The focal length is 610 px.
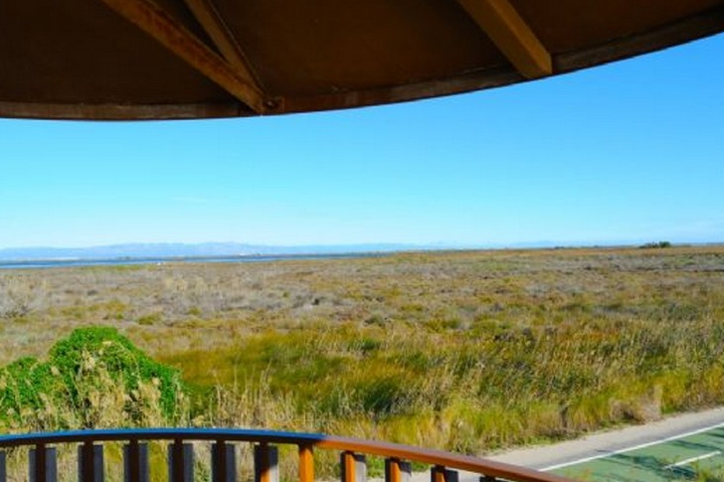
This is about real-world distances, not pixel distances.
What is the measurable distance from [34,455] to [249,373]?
10.2 meters

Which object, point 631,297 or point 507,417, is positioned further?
point 631,297

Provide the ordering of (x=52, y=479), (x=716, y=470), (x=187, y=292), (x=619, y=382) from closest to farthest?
1. (x=52, y=479)
2. (x=716, y=470)
3. (x=619, y=382)
4. (x=187, y=292)

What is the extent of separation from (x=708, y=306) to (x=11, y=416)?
1580 centimetres

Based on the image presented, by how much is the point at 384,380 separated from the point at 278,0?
9.77 meters

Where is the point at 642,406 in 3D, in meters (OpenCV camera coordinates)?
(4.29, 2.53, 9.31)

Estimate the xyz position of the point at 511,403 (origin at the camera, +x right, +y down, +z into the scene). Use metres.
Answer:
(2.30, 2.50, 9.44)

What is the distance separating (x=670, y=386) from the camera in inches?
395

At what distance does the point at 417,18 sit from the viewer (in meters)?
1.45

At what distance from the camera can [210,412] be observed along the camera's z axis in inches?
321

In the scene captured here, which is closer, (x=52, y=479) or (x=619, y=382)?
(x=52, y=479)

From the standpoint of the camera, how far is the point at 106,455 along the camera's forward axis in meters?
5.83

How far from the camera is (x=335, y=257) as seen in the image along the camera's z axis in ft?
175

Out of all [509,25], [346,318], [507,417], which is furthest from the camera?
[346,318]

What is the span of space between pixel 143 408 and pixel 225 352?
6.58m

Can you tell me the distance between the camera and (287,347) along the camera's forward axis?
43.6 ft

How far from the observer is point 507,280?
2389cm

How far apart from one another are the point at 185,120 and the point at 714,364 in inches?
470

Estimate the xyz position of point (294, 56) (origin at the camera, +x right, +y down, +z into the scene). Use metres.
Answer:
(-0.18, -0.50, 1.66)

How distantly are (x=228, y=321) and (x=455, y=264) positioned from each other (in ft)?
62.4

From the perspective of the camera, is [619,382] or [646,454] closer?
[646,454]

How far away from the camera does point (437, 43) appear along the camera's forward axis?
1.50m

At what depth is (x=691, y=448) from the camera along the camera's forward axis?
787 cm
